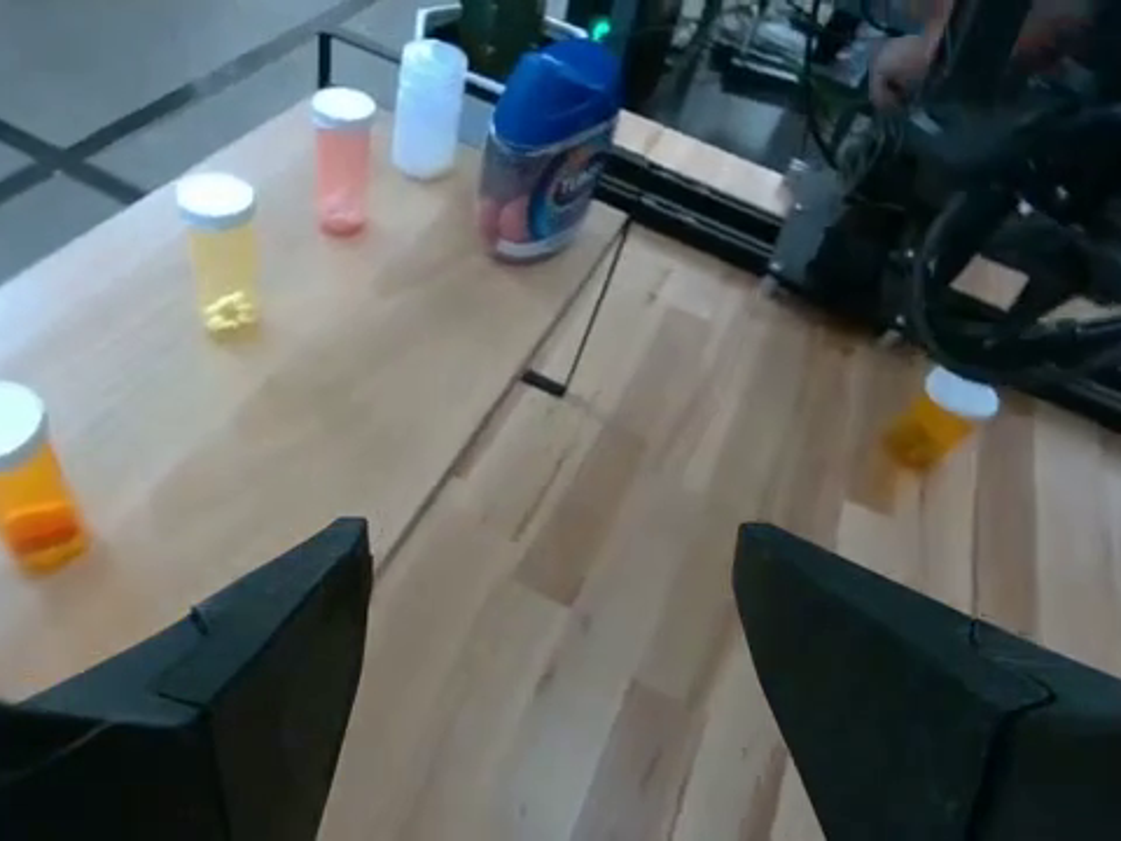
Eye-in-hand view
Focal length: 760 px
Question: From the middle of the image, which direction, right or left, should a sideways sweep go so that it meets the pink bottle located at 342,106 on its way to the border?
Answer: left

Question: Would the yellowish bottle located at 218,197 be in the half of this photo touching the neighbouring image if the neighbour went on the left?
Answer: yes

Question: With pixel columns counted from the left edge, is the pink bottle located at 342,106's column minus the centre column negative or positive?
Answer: negative

